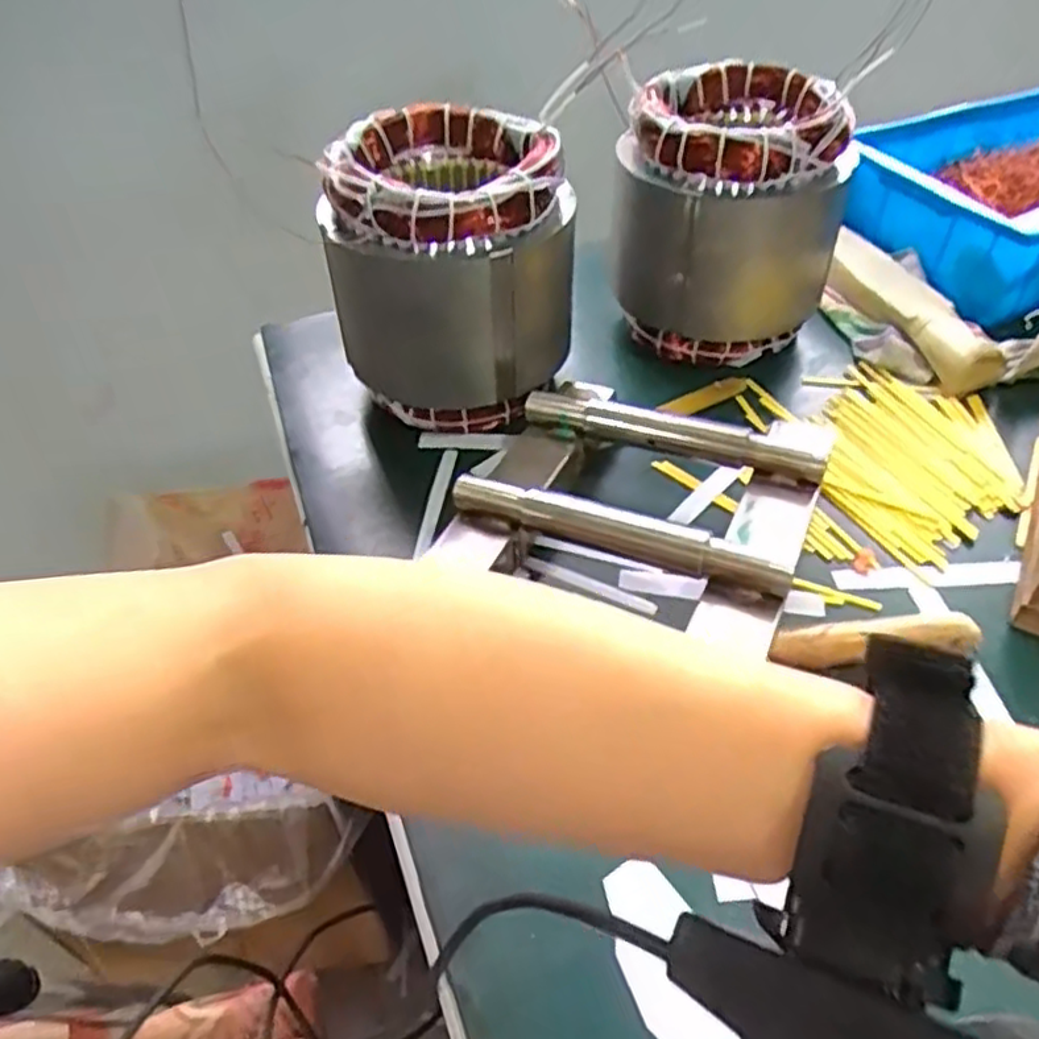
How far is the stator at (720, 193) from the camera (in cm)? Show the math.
Edges: (735, 60), (735, 367)
Real span ≈ 22.2 cm
Span in pixels = 367 - 60 = 307 px
Focal length ≈ 800 px
Distance from the camera = focal length × real span / span in pixels = 800 × 22.2 / 307 = 57.9 cm
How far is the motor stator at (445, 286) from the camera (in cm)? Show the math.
Edges: (445, 102), (445, 431)
Real span ≈ 22.0 cm
Span in pixels = 431 - 102 = 329 px
Distance from the camera = focal length × real span / span in pixels = 800 × 22.0 / 329 = 53.5 cm
